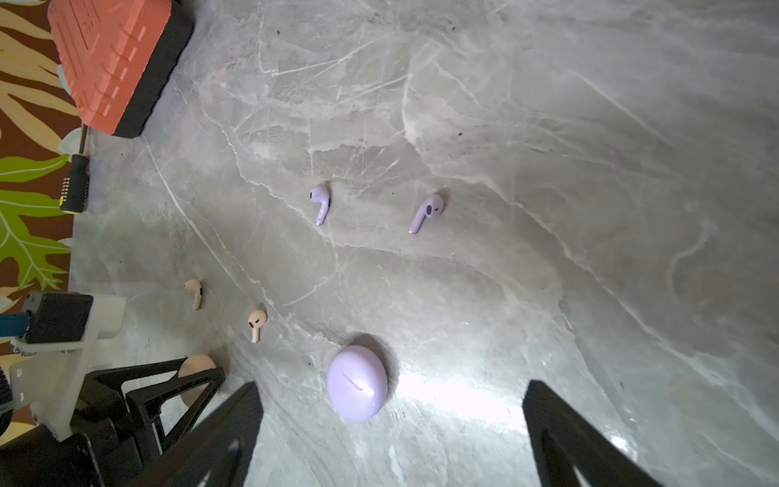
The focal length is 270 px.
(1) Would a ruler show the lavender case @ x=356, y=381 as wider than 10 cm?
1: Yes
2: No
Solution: 2
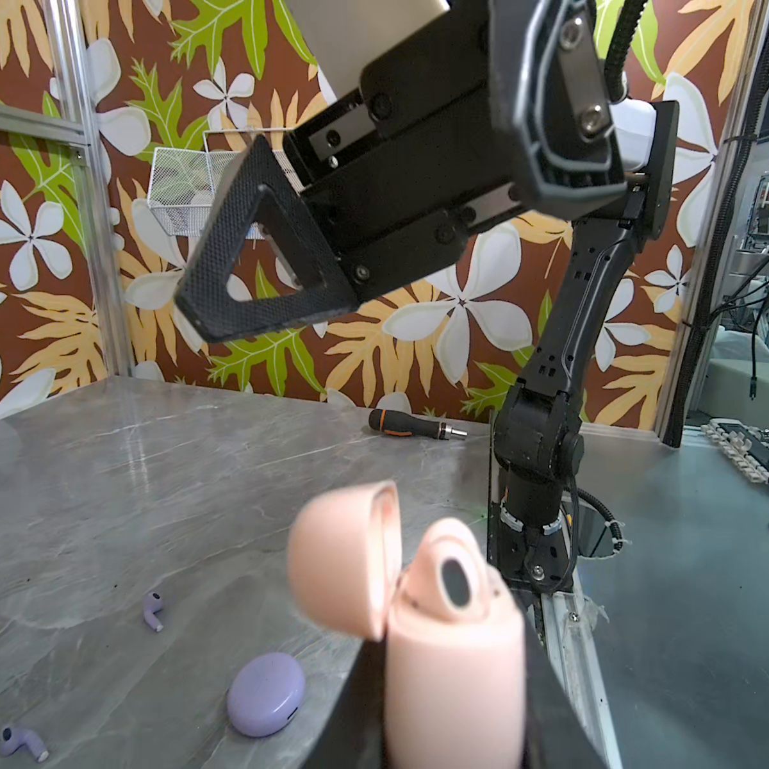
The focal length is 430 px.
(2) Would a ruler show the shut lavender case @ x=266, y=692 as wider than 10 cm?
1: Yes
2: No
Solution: 2
